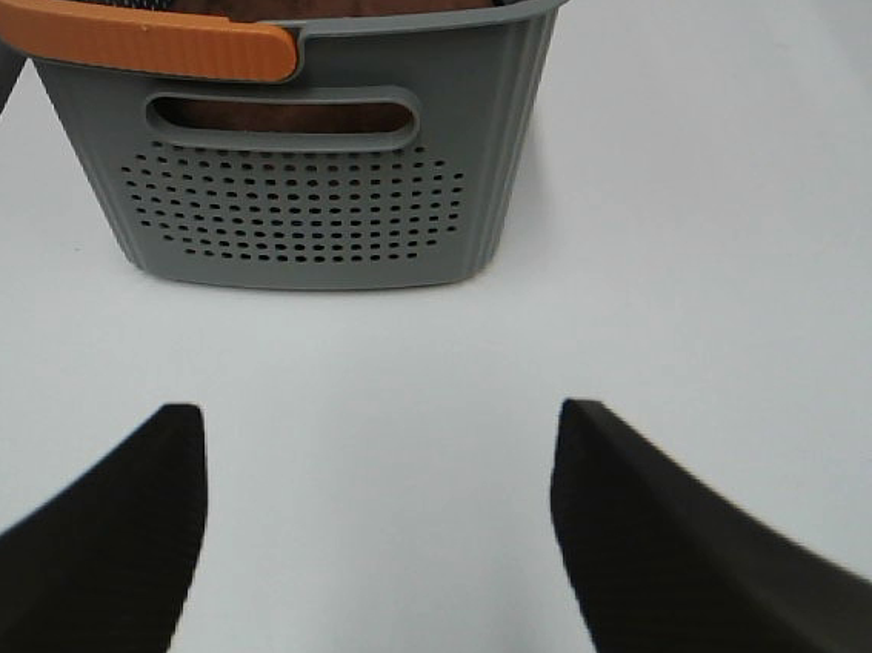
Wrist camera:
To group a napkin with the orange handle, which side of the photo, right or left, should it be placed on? Left
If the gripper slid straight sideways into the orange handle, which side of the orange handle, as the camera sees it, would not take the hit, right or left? Left
